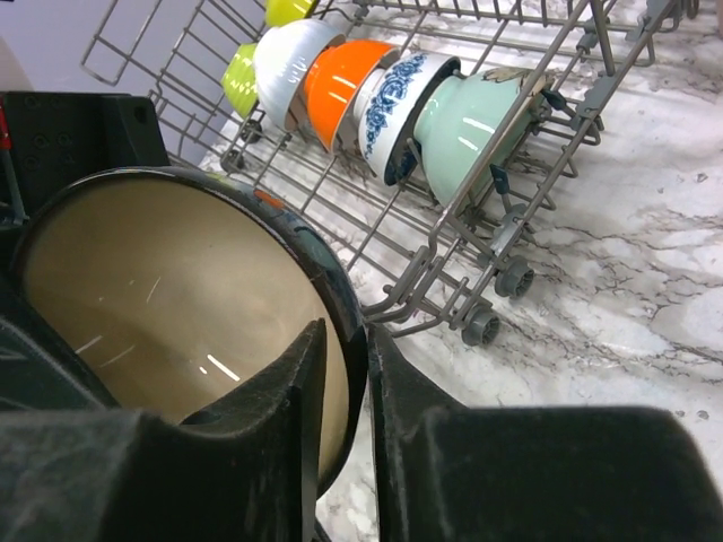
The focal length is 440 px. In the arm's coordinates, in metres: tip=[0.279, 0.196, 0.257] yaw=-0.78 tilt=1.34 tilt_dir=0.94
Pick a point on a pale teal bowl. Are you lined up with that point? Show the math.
Pale teal bowl: pixel (465, 110)
Spot straight below the gripper: (347, 332)
Gap right in the image ≈ 0.020 m
Gap up in the image ≈ 0.170 m
Image right, in the arm's axes = (cos(yaw), sin(yaw)) = (cos(-0.78), sin(-0.78)) = (0.711, -0.703)
Image up, in the arm's axes = (-sin(yaw), cos(yaw)) = (0.703, 0.711)
Move = gap right · image right + gap up · image up = 0.020 · (0.711, -0.703) + 0.170 · (0.703, 0.711) = (0.134, 0.107) m
New position = tip + move = (0.279, 0.196) + (0.134, 0.107) = (0.413, 0.303) m
Distance to move = √(0.134² + 0.107²) = 0.171 m
Lined up (within 0.02 m)? 0.171 ≥ 0.02, so no
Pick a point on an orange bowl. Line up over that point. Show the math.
Orange bowl: pixel (340, 70)
Spot straight below the gripper: (347, 332)
Gap right in the image ≈ -0.088 m
Gap up in the image ≈ 0.285 m
Image right, in the arm's axes = (cos(yaw), sin(yaw)) = (cos(-0.78), sin(-0.78)) = (0.711, -0.703)
Image up, in the arm's axes = (-sin(yaw), cos(yaw)) = (0.703, 0.711)
Move = gap right · image right + gap up · image up = -0.088 · (0.711, -0.703) + 0.285 · (0.703, 0.711) = (0.138, 0.264) m
New position = tip + move = (0.279, 0.196) + (0.138, 0.264) = (0.417, 0.460) m
Distance to move = √(0.138² + 0.264²) = 0.298 m
Lined up to begin with (within 0.02 m)? 0.298 ≥ 0.02, so no
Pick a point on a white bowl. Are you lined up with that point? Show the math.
White bowl: pixel (400, 93)
Spot straight below the gripper: (347, 332)
Gap right in the image ≈ -0.028 m (as if seen from straight overhead; perspective puts the point's pixel right of the landing spot)
Gap up in the image ≈ 0.217 m
Image right, in the arm's axes = (cos(yaw), sin(yaw)) = (cos(-0.78), sin(-0.78)) = (0.711, -0.703)
Image up, in the arm's axes = (-sin(yaw), cos(yaw)) = (0.703, 0.711)
Move = gap right · image right + gap up · image up = -0.028 · (0.711, -0.703) + 0.217 · (0.703, 0.711) = (0.133, 0.174) m
New position = tip + move = (0.279, 0.196) + (0.133, 0.174) = (0.412, 0.370) m
Distance to move = √(0.133² + 0.174²) = 0.219 m
Lined up (within 0.02 m)? 0.219 ≥ 0.02, so no
